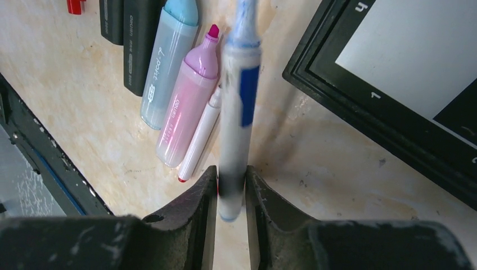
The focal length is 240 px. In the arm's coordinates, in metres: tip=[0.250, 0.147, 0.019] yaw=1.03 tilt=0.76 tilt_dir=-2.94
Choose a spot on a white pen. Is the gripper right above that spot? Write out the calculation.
White pen: pixel (211, 112)
Spot straight below the gripper: (239, 165)
Error right in the image ≈ -0.015 m
Error up in the image ≈ 0.034 m
Image right, in the arm's axes = (cos(yaw), sin(yaw)) = (cos(1.03), sin(1.03)) = (0.515, 0.857)
Image up, in the arm's axes = (-sin(yaw), cos(yaw)) = (-0.857, 0.515)
Move = error right × image right + error up × image up = -0.015 × (0.515, 0.857) + 0.034 × (-0.857, 0.515) = (-0.037, 0.005) m
New position = tip + move = (0.250, 0.147) + (-0.037, 0.005) = (0.213, 0.152) m
Length of the move = √((-0.037)² + 0.005²) = 0.037 m
Lined up (within 0.02 m)? 0.037 ≥ 0.02, so no
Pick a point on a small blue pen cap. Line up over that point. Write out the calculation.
Small blue pen cap: pixel (184, 10)
Spot straight below the gripper: (239, 165)
Error right in the image ≈ -0.025 m
Error up in the image ≈ 0.089 m
Image right, in the arm's axes = (cos(yaw), sin(yaw)) = (cos(1.03), sin(1.03)) = (0.515, 0.857)
Image up, in the arm's axes = (-sin(yaw), cos(yaw)) = (-0.857, 0.515)
Move = error right × image right + error up × image up = -0.025 × (0.515, 0.857) + 0.089 × (-0.857, 0.515) = (-0.089, 0.024) m
New position = tip + move = (0.250, 0.147) + (-0.089, 0.024) = (0.161, 0.171) m
Length of the move = √((-0.089)² + 0.024²) = 0.092 m
Lined up before moving (within 0.02 m)? 0.092 ≥ 0.02, so no
